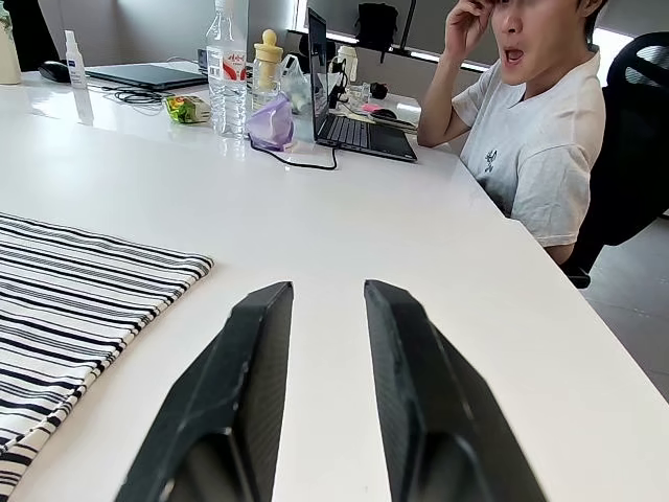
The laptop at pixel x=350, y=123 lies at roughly 88 centimeters from the camera.
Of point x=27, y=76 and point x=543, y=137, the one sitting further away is point x=27, y=76.
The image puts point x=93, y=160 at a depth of 43 centimeters.
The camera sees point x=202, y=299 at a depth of 27 centimeters.
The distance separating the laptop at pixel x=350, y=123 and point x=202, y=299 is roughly 76 centimeters.
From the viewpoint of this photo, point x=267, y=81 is 81 centimeters away.
